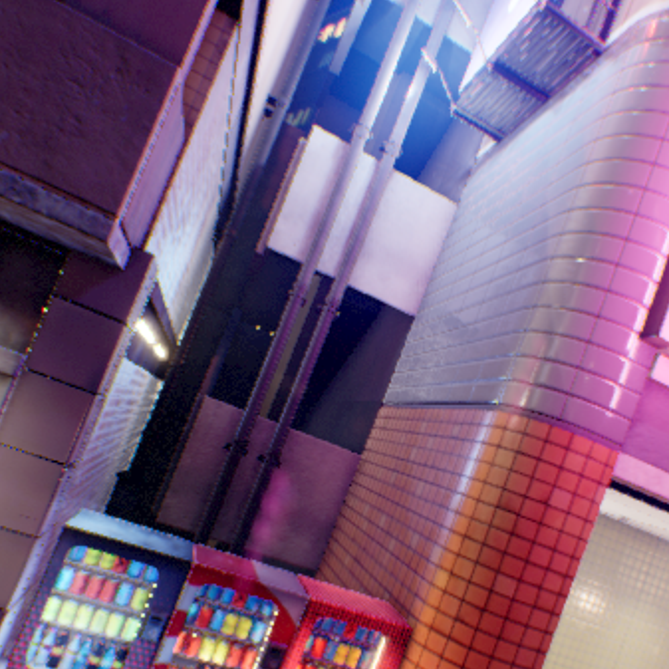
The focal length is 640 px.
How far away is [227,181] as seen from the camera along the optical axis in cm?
1052

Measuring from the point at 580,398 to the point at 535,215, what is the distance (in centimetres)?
264

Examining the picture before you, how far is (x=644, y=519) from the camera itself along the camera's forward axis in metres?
11.0

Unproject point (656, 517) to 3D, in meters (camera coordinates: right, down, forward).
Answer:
(5.45, 3.07, 9.82)

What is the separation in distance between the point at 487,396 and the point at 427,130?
9704 mm

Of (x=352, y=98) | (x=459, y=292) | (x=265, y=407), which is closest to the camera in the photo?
(x=459, y=292)

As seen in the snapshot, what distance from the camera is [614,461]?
19.5ft

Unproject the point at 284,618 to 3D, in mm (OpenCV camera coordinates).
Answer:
(-468, 2701, 5762)

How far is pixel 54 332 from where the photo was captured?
516cm

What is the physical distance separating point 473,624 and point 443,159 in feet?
34.7

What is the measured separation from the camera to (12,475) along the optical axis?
4977 mm

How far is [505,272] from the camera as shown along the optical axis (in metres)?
7.83

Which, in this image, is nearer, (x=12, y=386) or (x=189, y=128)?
(x=12, y=386)

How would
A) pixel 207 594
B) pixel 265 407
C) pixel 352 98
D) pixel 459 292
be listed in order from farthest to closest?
pixel 352 98 → pixel 265 407 → pixel 459 292 → pixel 207 594

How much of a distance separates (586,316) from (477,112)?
5.05 m

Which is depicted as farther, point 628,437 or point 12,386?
point 628,437

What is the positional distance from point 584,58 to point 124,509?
966 centimetres

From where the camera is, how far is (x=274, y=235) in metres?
10.7

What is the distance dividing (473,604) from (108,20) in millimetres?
5401

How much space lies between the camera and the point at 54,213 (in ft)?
14.4

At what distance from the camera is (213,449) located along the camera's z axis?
10.1 meters

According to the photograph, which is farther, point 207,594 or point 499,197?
point 499,197

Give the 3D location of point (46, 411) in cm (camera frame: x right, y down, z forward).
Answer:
(-214, 63, 508)
